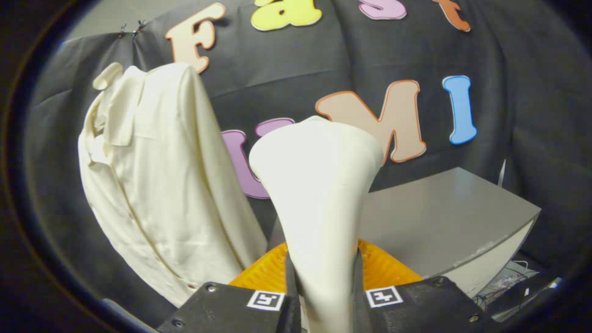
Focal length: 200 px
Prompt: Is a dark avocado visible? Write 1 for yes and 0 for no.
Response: 0

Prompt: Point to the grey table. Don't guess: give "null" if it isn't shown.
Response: (451, 218)

